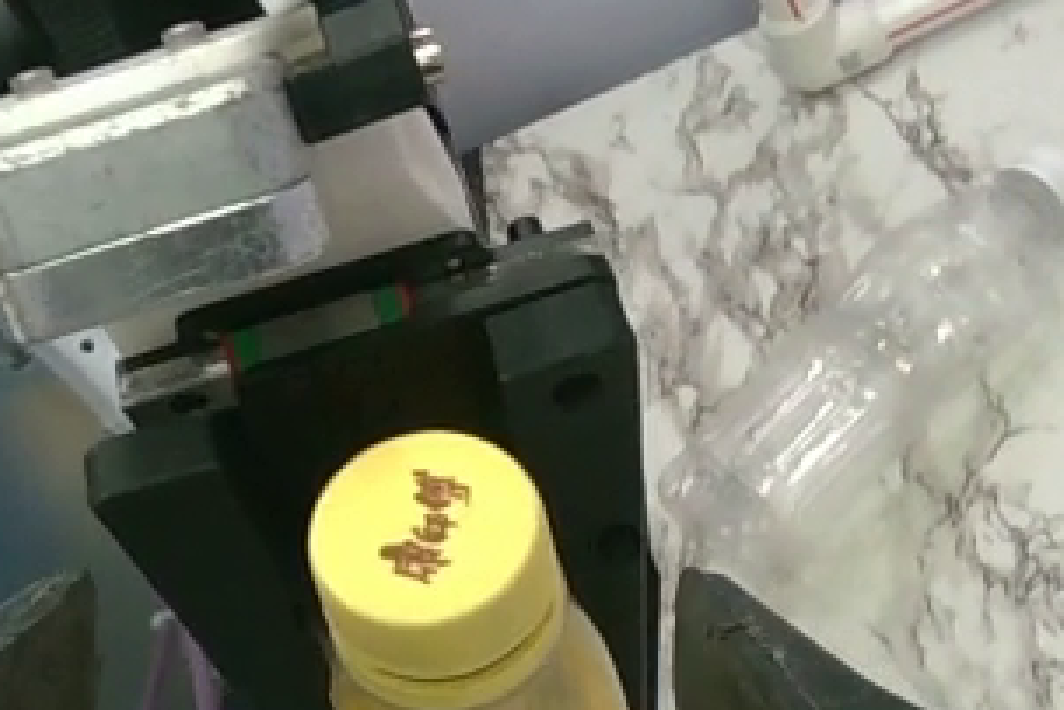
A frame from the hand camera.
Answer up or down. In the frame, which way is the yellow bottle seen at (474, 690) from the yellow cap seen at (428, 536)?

Down.

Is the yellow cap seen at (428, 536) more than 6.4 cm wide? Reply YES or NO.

NO.

